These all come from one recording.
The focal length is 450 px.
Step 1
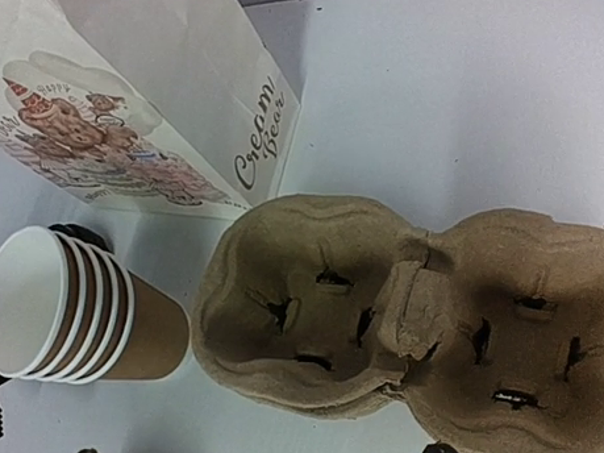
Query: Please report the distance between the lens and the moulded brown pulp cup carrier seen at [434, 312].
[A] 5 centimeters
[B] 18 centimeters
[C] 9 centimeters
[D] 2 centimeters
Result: [B] 18 centimeters
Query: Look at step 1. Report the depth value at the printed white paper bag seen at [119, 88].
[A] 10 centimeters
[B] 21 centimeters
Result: [B] 21 centimeters
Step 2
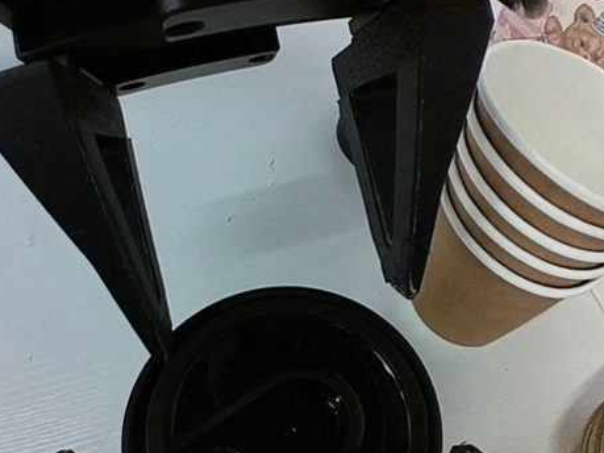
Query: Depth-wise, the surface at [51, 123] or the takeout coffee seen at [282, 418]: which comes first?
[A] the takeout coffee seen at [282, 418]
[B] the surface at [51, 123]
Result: [B] the surface at [51, 123]
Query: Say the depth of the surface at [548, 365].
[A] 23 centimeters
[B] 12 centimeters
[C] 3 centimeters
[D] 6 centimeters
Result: [A] 23 centimeters
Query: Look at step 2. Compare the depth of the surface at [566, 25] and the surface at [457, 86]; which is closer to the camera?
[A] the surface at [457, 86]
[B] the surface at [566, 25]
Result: [A] the surface at [457, 86]
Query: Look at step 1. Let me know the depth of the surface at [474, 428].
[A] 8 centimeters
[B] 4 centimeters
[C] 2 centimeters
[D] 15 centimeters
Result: [D] 15 centimeters
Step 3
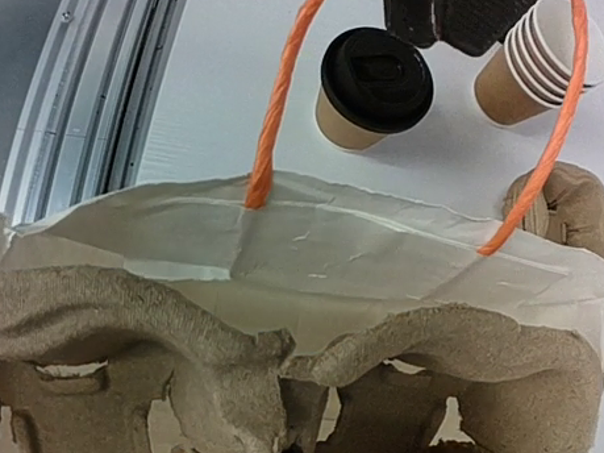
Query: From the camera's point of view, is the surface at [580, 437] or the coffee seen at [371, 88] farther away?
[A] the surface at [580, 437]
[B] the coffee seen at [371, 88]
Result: [B] the coffee seen at [371, 88]
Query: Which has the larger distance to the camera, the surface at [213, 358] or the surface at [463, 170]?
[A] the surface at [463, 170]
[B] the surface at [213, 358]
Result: [A] the surface at [463, 170]
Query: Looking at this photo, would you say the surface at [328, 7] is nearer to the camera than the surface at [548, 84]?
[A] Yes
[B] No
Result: [B] No
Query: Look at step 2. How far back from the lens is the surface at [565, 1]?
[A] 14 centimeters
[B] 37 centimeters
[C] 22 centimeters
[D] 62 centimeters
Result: [C] 22 centimeters
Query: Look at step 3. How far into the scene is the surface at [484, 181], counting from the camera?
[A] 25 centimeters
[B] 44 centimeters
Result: [B] 44 centimeters
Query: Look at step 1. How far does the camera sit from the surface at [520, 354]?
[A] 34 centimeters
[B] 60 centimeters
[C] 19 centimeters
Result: [C] 19 centimeters
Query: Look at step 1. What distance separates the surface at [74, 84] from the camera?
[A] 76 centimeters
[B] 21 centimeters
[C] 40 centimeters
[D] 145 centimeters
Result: [B] 21 centimeters
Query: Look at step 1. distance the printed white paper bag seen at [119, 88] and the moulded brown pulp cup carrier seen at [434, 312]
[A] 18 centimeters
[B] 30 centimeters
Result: [A] 18 centimeters
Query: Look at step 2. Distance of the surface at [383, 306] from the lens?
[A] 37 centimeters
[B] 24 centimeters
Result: [B] 24 centimeters
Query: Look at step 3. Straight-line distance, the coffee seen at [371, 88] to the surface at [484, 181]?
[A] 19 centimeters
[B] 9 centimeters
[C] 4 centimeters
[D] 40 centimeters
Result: [A] 19 centimeters
